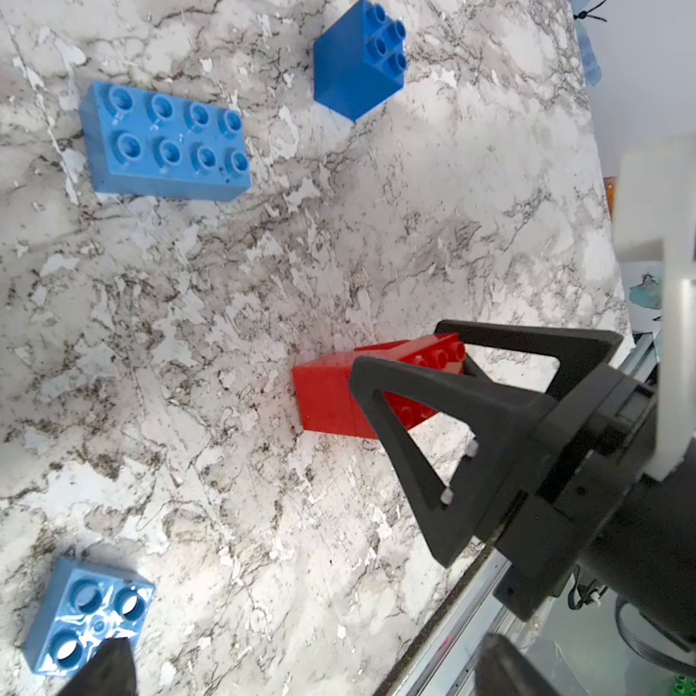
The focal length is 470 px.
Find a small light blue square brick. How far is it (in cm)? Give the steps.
Pixel: (97, 599)
Endpoints: (40, 607), (137, 642)
Span in pixels = sqrt((137 - 40)**2 + (642 - 607)**2) = 103 px
Real span ~ 3.6 cm
Depth = focal length * real span / span in pixels = 470 * 3.6 / 103 = 16.4 cm
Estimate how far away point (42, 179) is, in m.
0.178
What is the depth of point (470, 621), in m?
0.341
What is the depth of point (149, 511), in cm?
19.9
